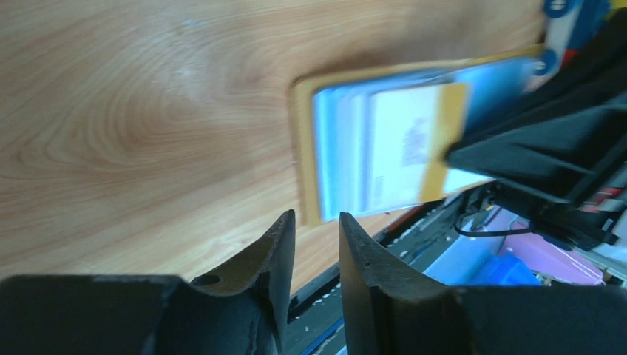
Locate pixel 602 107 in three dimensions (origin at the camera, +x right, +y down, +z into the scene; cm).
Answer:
(14.4, -3.7, 16.0)

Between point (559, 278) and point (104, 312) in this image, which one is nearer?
point (104, 312)

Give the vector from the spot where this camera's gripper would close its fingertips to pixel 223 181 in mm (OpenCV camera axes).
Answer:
(-46, -17, 10)

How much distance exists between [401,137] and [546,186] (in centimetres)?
9.8

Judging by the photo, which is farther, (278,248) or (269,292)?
(278,248)

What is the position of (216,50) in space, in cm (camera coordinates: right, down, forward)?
(-4.2, -5.3, 12.9)

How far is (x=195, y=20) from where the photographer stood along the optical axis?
118 mm

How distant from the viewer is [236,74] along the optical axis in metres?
0.14

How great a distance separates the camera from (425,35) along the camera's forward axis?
0.22m

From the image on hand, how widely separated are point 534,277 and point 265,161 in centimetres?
80.2

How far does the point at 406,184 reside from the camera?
0.20 meters

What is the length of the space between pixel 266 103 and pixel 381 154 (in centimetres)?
7.3

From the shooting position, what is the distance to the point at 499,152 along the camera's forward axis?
0.19m

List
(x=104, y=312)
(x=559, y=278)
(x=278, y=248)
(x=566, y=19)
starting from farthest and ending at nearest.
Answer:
(x=559, y=278) > (x=566, y=19) > (x=278, y=248) > (x=104, y=312)

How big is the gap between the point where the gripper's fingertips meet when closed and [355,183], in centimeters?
5.6

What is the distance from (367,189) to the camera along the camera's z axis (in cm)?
20.0

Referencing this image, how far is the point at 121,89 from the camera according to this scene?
11.2 centimetres

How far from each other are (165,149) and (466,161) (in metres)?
0.16

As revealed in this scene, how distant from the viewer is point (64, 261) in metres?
0.12

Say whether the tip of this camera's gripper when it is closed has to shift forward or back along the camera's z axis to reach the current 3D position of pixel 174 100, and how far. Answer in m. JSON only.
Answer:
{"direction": "back", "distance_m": 0.023}

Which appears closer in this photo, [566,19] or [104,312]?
[104,312]

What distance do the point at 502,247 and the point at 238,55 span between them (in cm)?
86.8

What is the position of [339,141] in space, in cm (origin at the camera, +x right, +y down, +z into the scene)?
(1.1, -2.2, 18.2)

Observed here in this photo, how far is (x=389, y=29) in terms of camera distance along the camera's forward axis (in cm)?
19.0

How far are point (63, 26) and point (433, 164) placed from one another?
184mm

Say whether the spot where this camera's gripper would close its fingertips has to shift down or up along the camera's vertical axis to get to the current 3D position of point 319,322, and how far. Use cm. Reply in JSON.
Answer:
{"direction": "down", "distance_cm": 11.8}

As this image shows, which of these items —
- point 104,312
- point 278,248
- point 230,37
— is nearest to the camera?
point 104,312
